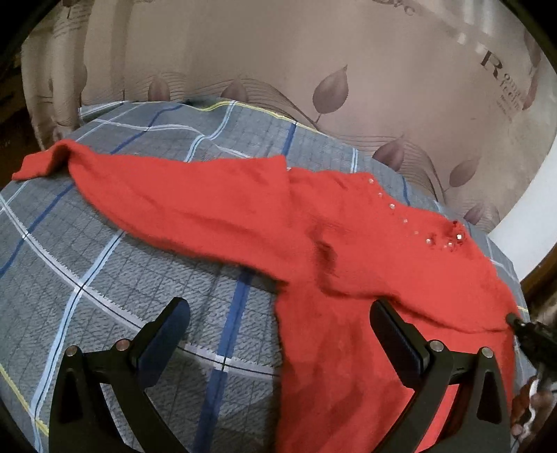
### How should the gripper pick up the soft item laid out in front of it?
Pinch a raised fold of the fabric gently and lift slowly so it doesn't snag or drag the cover underneath.

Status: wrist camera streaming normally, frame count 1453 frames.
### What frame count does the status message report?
1453 frames

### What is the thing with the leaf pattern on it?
It looks like a beige curtain decorated with brownish leaf shapes.

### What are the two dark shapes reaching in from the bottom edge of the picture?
They are the black fingers of the gripper, which have rows of small holes or dots along them.

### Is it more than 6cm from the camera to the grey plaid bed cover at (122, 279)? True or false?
true

